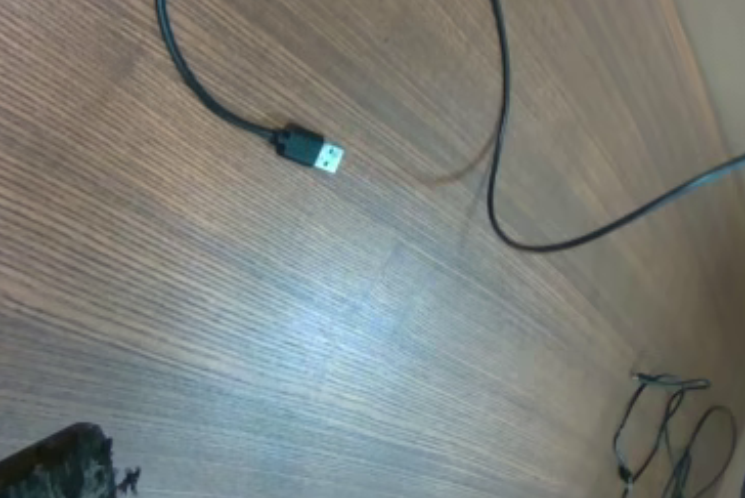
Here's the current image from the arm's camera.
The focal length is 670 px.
tcp to the USB plug along the approach axis, how far
Answer in centimetres.

20.3 cm

Need the left-right offset of the USB plug wrt the fingertips. Answer in centimetres.

left: 5.8 cm

